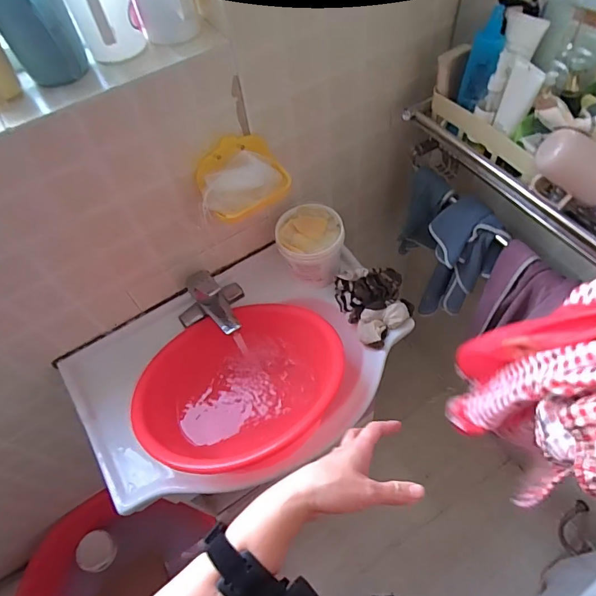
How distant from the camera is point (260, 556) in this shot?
34.5cm

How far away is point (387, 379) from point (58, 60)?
116.3 centimetres

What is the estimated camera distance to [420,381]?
4.431ft

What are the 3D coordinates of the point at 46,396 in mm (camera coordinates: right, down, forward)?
(-533, 212, 918)

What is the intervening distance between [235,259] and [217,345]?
17.9 centimetres

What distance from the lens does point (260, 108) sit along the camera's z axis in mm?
679

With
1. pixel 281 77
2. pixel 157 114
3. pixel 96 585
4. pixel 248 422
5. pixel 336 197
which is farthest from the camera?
pixel 96 585

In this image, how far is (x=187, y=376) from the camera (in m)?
0.759

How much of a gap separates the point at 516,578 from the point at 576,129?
3.776 feet

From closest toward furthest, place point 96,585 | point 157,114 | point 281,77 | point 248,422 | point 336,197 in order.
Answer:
point 157,114
point 281,77
point 248,422
point 336,197
point 96,585

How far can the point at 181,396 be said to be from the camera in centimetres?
75.5

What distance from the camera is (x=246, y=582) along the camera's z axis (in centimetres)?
33.4

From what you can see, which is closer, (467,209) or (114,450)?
(114,450)

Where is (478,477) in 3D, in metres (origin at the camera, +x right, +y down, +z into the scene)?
(0.541, 0.537, 1.244)

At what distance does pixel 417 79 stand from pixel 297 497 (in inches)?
29.69

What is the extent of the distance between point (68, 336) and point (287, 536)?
580 millimetres

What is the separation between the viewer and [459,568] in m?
1.195

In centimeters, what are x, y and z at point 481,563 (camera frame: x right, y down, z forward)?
(52.5, 76.2, 117.6)

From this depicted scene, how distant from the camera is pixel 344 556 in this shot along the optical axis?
1.280 metres

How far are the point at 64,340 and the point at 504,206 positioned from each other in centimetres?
87.4

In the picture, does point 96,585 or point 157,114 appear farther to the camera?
point 96,585

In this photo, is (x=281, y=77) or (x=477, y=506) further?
(x=477, y=506)

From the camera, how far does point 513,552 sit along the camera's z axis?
1.142 m
